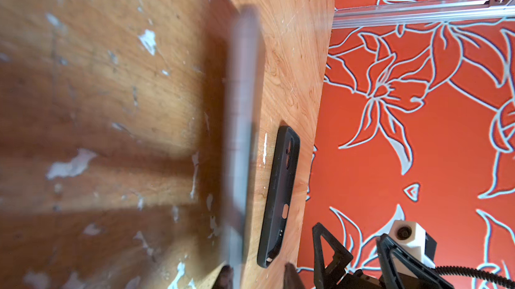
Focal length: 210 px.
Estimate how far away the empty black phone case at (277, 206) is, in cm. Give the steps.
Physical size ≈ 15.6 cm
Opposite edges: (267, 266), (291, 127)
Size in the image = √((291 - 267)² + (266 - 127)²) = 141 px
Depth = focal length × physical size / size in the image = 210 × 15.6 / 141 = 23.2 cm
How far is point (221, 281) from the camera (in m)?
0.086
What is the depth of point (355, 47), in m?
0.613
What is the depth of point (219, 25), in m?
0.107
